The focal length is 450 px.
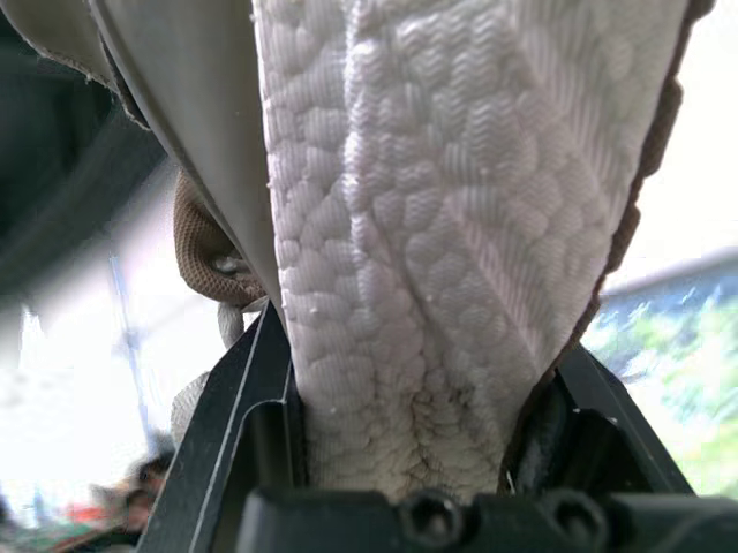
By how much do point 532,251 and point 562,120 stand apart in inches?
0.81

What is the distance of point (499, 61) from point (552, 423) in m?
0.05

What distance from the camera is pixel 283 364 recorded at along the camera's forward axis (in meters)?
0.07

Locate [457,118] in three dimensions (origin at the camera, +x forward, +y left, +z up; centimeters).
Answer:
(6.6, -1.2, 2.3)

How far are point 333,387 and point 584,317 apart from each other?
0.121ft

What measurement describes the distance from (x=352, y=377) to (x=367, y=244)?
0.061ft

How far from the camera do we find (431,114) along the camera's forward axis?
0.217ft

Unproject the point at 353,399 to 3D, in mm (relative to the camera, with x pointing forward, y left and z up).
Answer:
(64, 3, -17)

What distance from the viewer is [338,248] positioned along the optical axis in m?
0.06

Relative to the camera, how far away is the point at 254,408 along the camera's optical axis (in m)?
0.06

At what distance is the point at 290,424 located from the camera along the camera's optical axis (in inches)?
2.48

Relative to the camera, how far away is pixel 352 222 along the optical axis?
6.1cm

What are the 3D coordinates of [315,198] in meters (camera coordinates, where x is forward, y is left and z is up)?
(0.062, 0.008, 0.011)

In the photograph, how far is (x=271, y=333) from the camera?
0.07 metres

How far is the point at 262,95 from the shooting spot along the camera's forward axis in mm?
66

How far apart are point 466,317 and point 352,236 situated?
19mm

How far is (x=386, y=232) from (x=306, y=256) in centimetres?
1.1

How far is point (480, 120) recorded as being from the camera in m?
0.07
